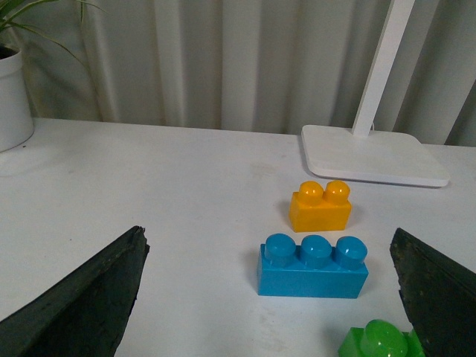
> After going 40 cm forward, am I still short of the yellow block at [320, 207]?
Nope
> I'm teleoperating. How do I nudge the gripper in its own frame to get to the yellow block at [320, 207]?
Right: 8.4 cm / down: 12.8 cm / forward: 20.0 cm
